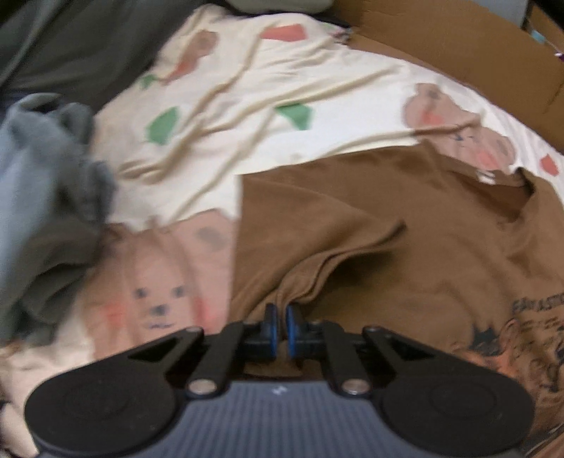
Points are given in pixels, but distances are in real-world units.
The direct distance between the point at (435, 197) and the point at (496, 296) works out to one hundred twenty-one millimetres.
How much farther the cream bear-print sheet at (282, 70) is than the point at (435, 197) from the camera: one hundred millimetres.
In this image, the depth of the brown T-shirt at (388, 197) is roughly two hundred thirty-two millimetres.
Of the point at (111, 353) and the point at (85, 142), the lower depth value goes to the point at (111, 353).
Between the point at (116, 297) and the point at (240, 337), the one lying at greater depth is the point at (116, 297).
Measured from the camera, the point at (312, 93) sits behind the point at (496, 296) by one hundred twenty-nine millimetres.
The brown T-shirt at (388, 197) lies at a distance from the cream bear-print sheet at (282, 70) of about two hundred fifty-nine millimetres.
